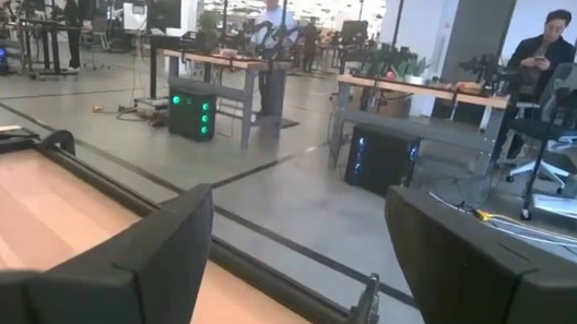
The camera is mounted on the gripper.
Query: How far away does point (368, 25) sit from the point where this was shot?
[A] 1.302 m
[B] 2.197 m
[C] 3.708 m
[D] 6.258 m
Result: C
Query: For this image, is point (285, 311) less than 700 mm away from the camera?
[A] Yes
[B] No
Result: A
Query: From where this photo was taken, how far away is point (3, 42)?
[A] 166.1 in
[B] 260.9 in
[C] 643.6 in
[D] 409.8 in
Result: A
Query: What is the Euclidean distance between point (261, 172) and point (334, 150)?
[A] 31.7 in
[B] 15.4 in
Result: A
